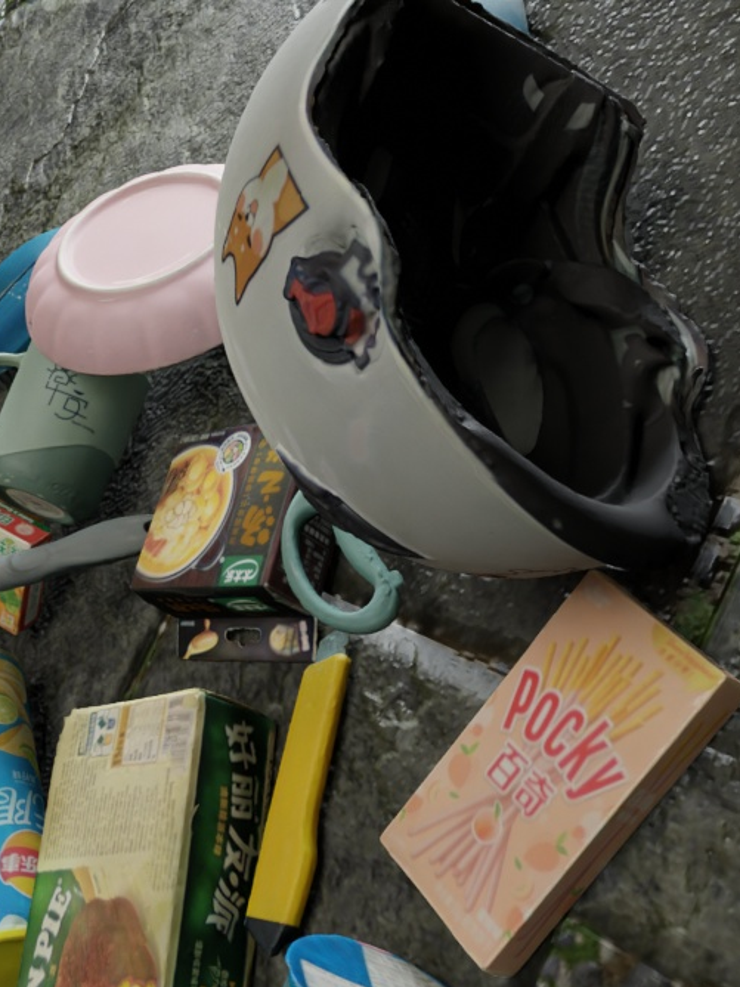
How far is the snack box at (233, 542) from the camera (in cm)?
75.9
